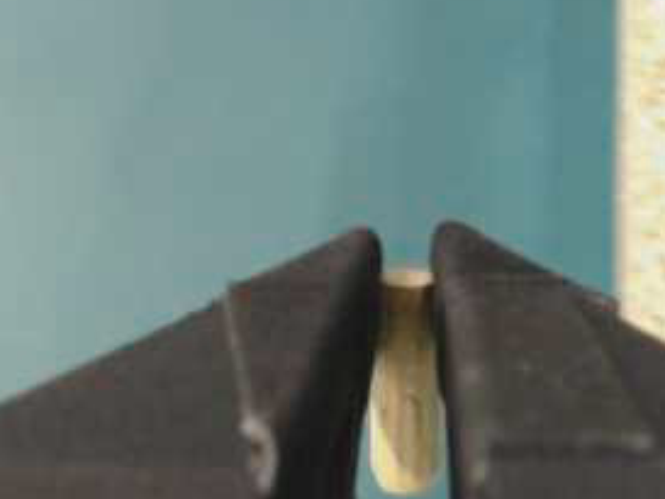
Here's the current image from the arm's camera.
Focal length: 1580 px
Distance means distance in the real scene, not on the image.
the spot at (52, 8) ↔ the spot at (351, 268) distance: 289 millimeters.
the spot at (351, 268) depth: 137 millimeters.
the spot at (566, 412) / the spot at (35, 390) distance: 36 millimeters.
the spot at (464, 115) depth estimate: 361 millimeters.
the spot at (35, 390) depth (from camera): 108 millimeters.
